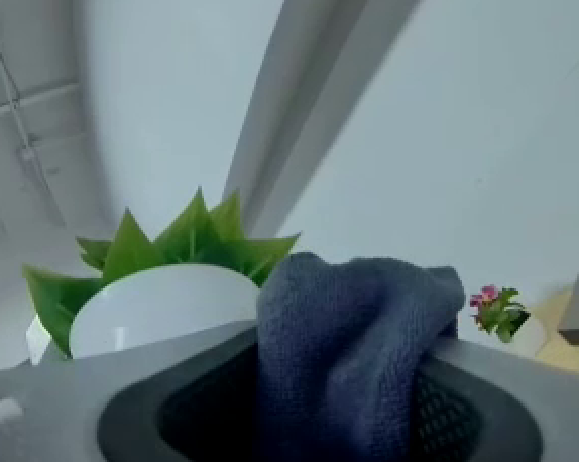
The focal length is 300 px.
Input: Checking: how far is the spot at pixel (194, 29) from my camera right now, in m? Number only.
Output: 0.630
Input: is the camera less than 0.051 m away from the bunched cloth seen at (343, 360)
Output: Nope.
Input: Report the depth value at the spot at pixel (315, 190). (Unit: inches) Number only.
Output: 33.2
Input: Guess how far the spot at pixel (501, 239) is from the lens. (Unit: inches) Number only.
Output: 21.1
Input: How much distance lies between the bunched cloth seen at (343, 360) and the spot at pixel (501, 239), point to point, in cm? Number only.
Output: 60.9
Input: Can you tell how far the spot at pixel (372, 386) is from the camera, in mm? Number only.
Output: 80
